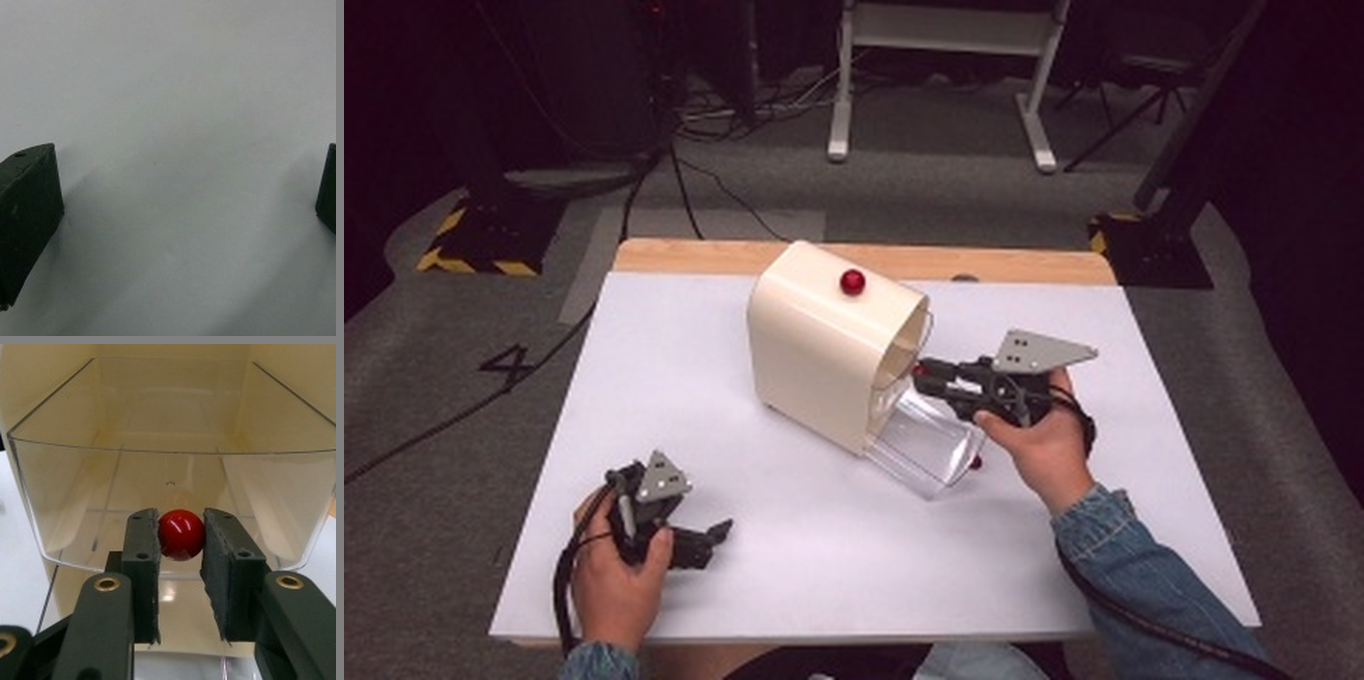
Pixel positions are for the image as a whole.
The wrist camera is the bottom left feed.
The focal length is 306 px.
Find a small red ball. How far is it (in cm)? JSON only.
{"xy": [179, 533], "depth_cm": 9.3}
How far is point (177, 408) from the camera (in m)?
0.26
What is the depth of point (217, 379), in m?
0.25
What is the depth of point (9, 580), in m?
0.26
